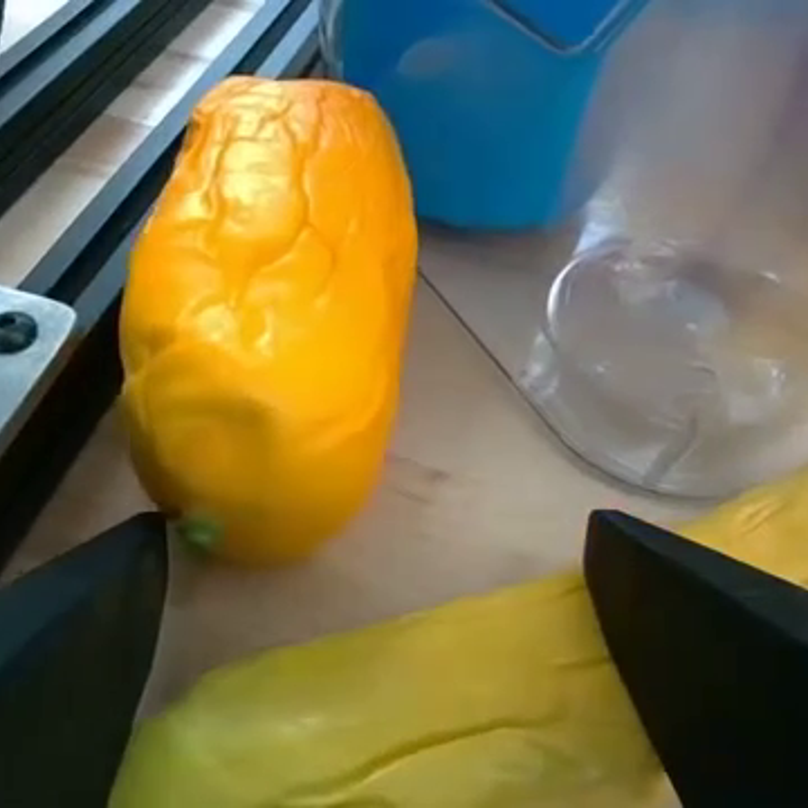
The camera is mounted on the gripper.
<question>Give me the depth of the blue container. Report lengths in metres. Round it. Format: JSON</question>
<answer>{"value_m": 0.16}</answer>
<question>Is the orange-coloured fruit's width under 0.02 m? Format: JSON</question>
<answer>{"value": false}</answer>
<question>Depth estimate for the orange-coloured fruit, please. Report lengths in metres. Round it. Format: JSON</question>
<answer>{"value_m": 0.10}</answer>
